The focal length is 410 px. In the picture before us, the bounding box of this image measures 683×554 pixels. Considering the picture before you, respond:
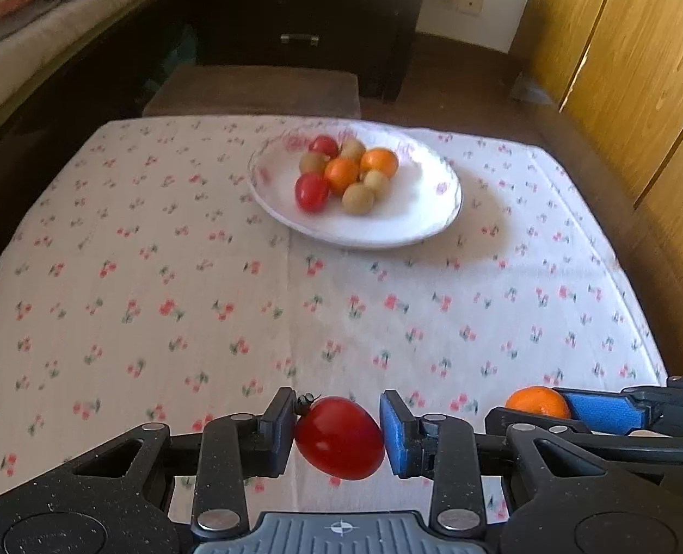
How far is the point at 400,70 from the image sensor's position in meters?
0.979

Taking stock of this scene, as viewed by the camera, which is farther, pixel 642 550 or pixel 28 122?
pixel 28 122

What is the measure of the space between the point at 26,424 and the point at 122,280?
130 mm

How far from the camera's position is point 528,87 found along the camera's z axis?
1.155m

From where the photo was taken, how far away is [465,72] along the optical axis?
1.311m

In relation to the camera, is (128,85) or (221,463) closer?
(221,463)

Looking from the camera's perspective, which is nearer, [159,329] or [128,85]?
[159,329]

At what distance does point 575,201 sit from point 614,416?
13.87 inches

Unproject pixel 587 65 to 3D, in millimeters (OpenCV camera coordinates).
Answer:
(654, -582, 840)

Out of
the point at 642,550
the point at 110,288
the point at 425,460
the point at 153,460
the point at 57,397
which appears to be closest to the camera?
the point at 642,550

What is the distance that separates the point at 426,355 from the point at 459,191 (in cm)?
15.5

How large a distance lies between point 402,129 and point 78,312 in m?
0.397

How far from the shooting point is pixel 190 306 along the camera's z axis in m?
0.272

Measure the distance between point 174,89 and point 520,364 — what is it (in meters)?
0.531

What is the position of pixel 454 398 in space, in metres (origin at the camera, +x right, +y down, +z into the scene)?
(0.075, 0.080, 0.254)

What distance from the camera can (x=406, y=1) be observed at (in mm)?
822

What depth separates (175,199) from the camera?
34.4 cm

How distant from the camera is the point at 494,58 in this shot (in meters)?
1.269

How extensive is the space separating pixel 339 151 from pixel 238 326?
20.6 cm

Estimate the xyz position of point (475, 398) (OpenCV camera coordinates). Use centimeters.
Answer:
(9.0, 8.1, 25.5)

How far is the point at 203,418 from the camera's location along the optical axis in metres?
0.223

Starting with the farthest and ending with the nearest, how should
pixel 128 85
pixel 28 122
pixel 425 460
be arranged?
pixel 128 85 > pixel 28 122 > pixel 425 460

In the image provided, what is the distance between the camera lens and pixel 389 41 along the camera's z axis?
0.907 m
